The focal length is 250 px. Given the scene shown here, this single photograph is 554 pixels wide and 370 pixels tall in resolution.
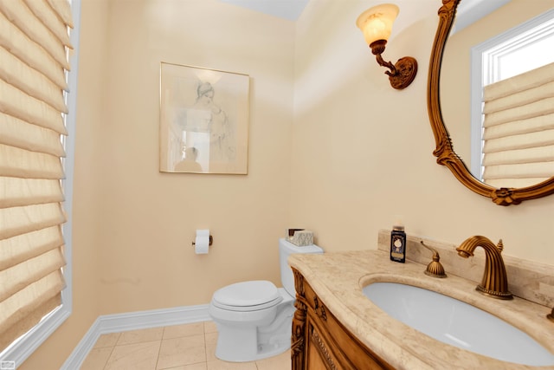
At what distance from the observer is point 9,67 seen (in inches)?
36.9

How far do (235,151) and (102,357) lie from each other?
176cm

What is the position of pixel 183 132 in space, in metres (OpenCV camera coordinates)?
(-0.80, -0.45, 2.10)

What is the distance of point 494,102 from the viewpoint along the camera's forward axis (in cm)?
78

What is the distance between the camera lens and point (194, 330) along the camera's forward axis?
2.00 meters

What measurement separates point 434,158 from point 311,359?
0.88 metres

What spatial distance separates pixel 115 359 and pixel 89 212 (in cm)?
99

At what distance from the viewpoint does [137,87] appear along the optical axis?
6.64 feet

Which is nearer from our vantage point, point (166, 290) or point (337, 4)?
point (337, 4)

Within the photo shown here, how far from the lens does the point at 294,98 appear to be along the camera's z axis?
7.93 feet

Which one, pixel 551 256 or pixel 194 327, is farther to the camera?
pixel 194 327

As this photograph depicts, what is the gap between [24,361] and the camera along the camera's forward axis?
103 centimetres

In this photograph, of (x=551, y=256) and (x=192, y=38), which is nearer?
(x=551, y=256)

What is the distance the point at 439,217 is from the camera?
3.13 feet

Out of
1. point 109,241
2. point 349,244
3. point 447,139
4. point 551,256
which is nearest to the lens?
point 551,256

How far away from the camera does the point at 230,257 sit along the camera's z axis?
2236mm

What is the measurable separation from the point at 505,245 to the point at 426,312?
0.32 m

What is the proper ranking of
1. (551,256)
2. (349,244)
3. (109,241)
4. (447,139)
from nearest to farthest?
1. (551,256)
2. (447,139)
3. (349,244)
4. (109,241)

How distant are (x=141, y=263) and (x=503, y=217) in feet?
7.50

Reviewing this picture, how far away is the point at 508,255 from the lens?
29.0 inches

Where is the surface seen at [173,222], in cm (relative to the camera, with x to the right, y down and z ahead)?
(-88, 32, 210)

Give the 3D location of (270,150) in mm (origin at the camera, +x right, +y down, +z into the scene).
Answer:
(-62, -331, 2363)

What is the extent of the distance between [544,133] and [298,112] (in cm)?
182
